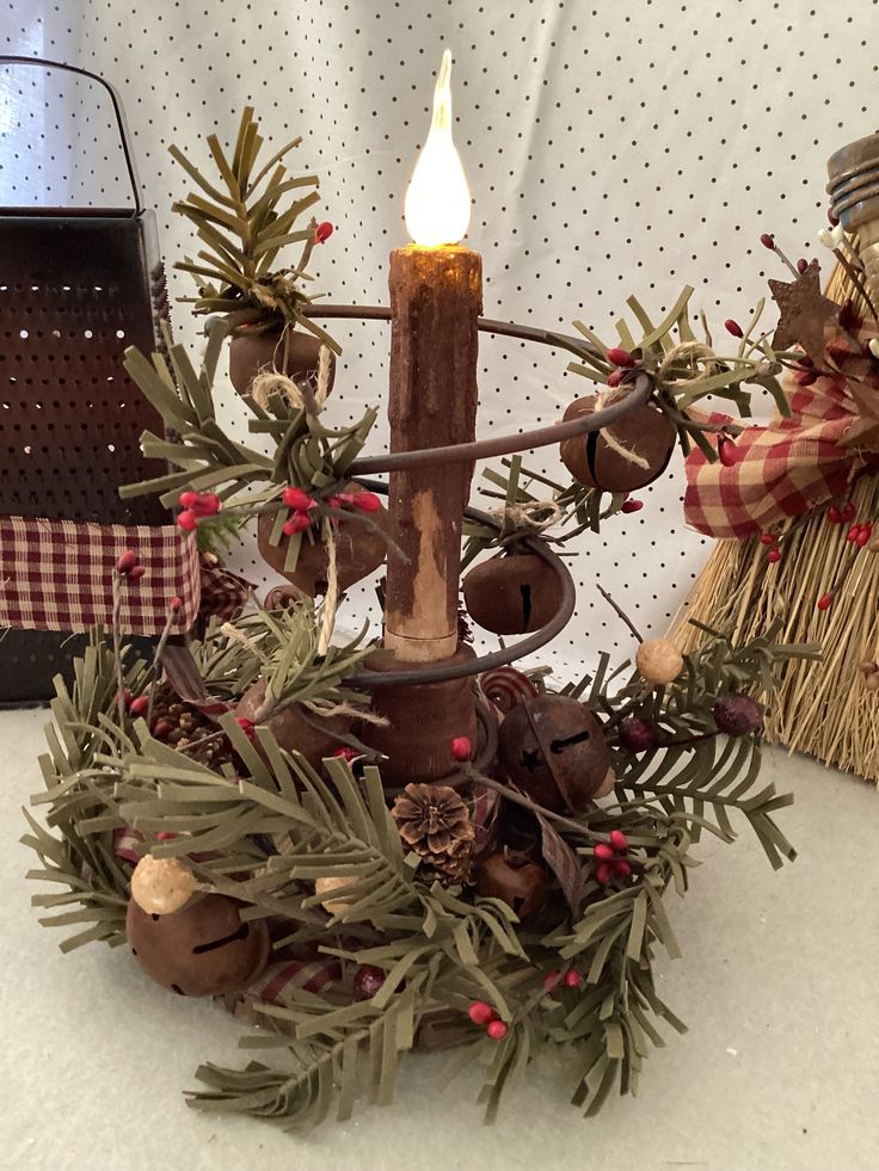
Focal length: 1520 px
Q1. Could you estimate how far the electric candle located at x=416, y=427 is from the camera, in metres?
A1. 0.448 metres

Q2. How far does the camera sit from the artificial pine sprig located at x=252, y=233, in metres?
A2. 0.470 metres

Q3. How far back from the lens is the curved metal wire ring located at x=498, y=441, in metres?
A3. 0.412 metres

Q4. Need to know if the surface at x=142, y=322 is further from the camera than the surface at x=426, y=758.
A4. yes

